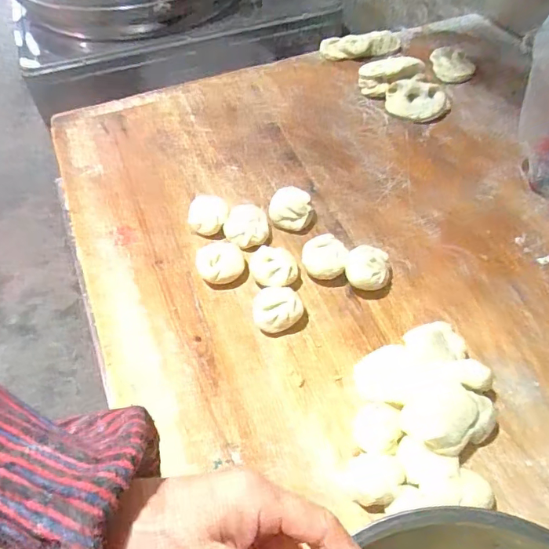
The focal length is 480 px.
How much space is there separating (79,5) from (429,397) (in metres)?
1.13

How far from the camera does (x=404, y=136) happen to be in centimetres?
69.5

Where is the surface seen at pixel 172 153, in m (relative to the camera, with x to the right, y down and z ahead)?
(-0.147, -0.174, 0.687)

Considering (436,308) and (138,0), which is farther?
(138,0)

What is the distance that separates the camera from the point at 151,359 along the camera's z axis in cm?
49.5

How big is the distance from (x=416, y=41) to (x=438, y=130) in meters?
0.28

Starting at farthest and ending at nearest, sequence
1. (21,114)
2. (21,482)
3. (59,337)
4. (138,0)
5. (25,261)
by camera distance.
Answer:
(21,114) → (25,261) → (59,337) → (138,0) → (21,482)

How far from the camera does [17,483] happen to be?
20.9cm

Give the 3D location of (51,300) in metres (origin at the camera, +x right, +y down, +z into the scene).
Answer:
(-0.739, 0.087, 1.588)

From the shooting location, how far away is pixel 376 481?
41.0 cm

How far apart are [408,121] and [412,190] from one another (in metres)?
0.14

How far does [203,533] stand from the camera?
0.709 feet

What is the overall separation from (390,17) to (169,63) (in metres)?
0.54

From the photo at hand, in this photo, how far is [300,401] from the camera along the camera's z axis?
463 millimetres

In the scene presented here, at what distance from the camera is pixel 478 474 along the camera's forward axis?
0.42m

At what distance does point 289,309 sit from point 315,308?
4.6 centimetres

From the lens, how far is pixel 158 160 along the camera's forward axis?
0.68 m

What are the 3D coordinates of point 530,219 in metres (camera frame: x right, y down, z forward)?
(0.320, -0.069, 0.599)

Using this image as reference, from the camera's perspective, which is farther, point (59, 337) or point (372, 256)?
point (59, 337)

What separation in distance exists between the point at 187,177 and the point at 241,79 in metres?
0.24

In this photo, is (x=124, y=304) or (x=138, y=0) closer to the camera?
(x=124, y=304)

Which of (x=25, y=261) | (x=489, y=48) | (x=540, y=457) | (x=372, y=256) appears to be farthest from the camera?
(x=25, y=261)

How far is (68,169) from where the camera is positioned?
26.21 inches
